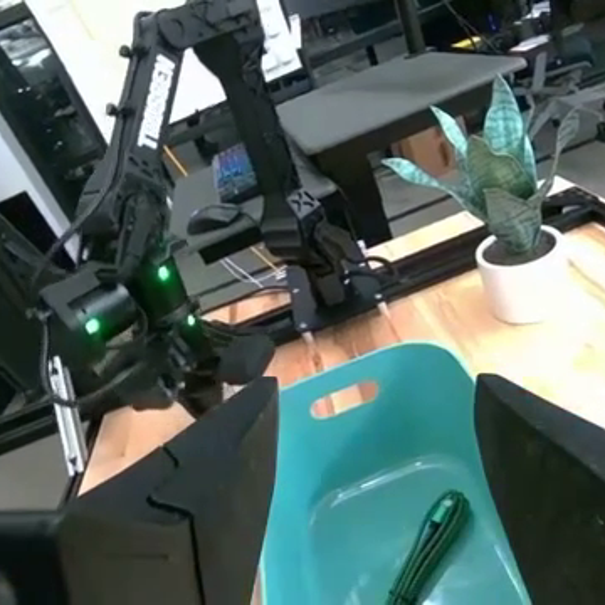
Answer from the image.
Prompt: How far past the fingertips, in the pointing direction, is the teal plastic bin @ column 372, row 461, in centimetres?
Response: That'd be 30.6 centimetres.

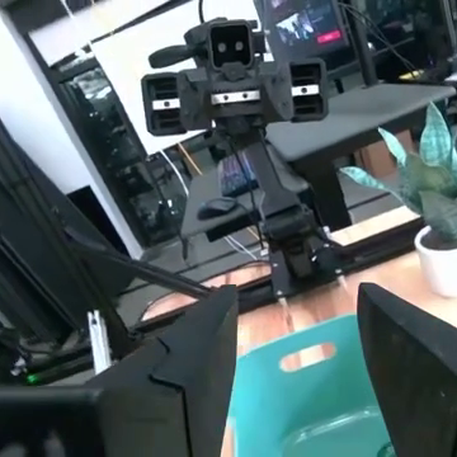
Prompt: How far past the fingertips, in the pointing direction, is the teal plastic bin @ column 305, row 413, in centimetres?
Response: That'd be 25.6 centimetres.

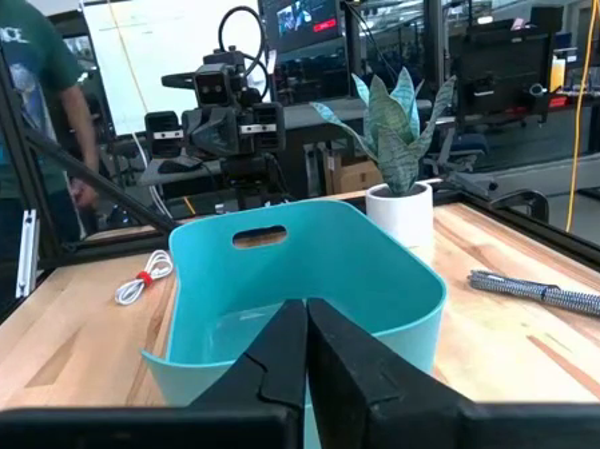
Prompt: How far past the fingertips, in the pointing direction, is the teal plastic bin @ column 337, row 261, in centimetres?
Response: That'd be 30.7 centimetres.

